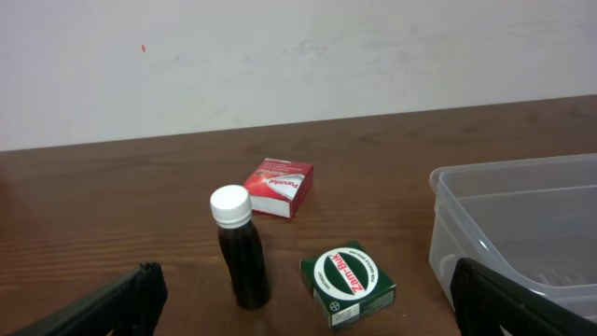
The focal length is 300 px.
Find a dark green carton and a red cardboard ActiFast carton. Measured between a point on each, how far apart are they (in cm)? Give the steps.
Dark green carton: at (351, 287), depth ≈ 25.0 cm
Red cardboard ActiFast carton: at (278, 183), depth ≈ 37.6 cm
Gap across the image ≈ 10.6 cm
Depth gap = 37.6 - 25.0 = 12.6 cm
Distance = √(gap across the image² + depth gap²) = √(10.6² + 12.6²) = 16.5 cm
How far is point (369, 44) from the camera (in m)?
0.543
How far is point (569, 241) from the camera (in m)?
0.308
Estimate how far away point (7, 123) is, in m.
0.573
